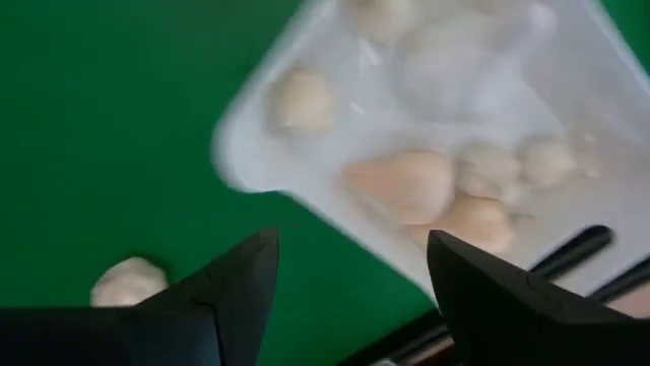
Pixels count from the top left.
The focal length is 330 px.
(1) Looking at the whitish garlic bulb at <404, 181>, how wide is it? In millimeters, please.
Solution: Something like 63 mm.
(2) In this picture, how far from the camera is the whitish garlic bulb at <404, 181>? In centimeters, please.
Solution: I'd estimate 20.8 cm.
